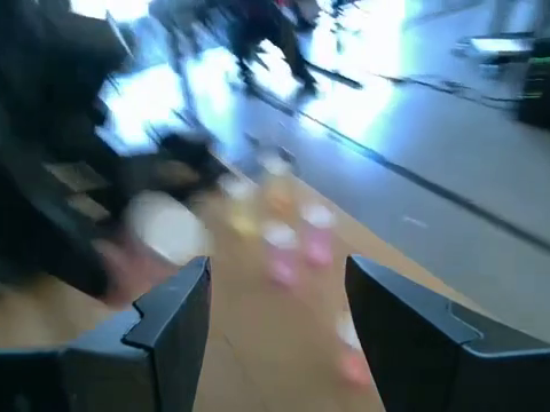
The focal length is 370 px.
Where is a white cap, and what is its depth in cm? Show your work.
Pixel: (281, 238)
Endpoints: (264, 235), (296, 235)
Span in pixels = 296 - 264 = 32 px
Physical span ~ 2.8 cm
Distance from the camera = focal length * physical span / span in pixels = 370 * 2.8 / 32 = 32.4 cm
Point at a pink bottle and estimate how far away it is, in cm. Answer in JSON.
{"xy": [319, 221], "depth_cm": 33.4}
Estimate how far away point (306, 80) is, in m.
3.050
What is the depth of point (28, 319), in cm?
53.2
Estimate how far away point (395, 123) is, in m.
2.443
